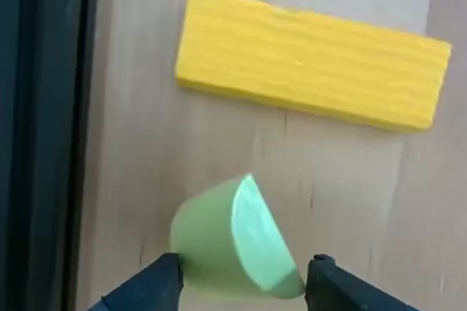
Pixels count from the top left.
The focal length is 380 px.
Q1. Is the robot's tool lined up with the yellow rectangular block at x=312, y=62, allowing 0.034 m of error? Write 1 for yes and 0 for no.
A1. 0

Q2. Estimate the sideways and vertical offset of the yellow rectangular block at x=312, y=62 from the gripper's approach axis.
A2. 0.019 m to the right; 0.057 m up

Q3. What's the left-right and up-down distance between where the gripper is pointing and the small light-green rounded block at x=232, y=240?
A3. 0.004 m to the left; 0.015 m up

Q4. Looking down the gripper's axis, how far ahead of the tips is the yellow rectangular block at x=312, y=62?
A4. 0.016 m

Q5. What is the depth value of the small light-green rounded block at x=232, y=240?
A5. 0.094 m

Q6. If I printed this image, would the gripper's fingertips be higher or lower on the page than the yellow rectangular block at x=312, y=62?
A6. lower

